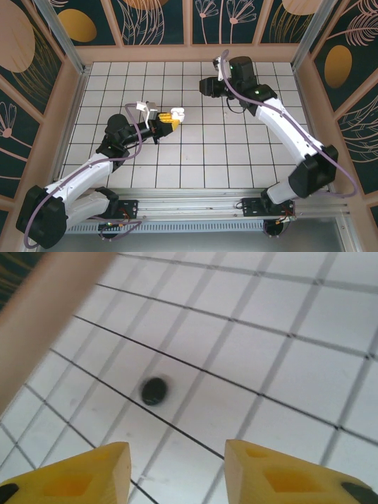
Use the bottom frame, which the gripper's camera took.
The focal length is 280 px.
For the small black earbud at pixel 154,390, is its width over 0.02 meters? Yes.
